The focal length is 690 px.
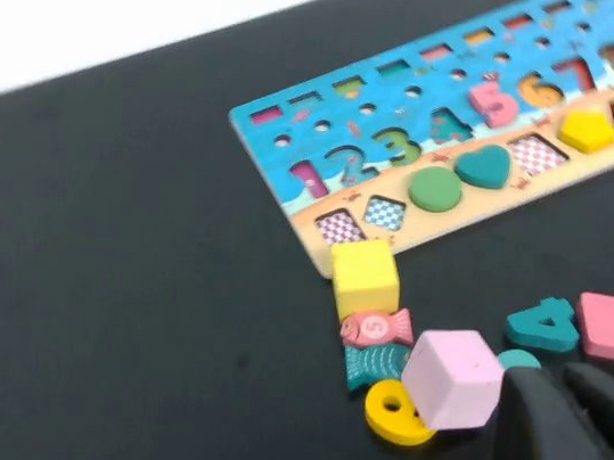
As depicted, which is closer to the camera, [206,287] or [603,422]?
[603,422]

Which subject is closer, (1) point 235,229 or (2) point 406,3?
(1) point 235,229

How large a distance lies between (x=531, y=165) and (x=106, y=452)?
32.1cm

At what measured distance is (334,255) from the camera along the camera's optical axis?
1.324 feet

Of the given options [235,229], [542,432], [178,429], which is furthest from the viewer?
[235,229]

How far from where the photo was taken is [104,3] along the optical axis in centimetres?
56.2

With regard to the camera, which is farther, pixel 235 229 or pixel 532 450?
pixel 235 229

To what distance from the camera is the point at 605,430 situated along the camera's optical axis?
93mm

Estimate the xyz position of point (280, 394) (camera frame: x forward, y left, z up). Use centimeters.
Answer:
(37.7, 1.4, -9.0)

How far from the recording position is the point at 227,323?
1.340ft

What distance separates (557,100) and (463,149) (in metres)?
0.086

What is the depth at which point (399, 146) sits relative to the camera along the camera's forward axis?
494mm

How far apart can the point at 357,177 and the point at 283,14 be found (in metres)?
0.215

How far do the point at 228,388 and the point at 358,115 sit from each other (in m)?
0.235

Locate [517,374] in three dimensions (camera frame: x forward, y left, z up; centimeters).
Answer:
(11.0, -3.3, -2.3)

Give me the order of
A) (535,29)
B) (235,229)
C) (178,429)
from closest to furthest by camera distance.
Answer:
(178,429) → (235,229) → (535,29)

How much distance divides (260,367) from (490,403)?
0.408 ft

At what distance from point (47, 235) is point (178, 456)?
0.190m

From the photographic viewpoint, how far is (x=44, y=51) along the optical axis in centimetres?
56.7

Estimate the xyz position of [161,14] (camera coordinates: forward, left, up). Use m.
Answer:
(0.586, 0.123, 0.182)

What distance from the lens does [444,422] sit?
13.58 inches

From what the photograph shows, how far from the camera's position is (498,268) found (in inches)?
16.64

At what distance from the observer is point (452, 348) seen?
351mm
